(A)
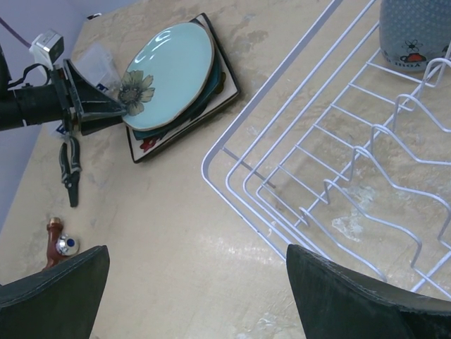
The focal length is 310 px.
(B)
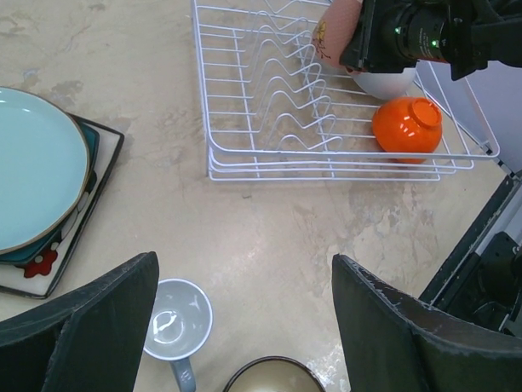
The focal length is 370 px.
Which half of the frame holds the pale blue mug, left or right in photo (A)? right
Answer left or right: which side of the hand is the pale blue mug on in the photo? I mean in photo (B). left
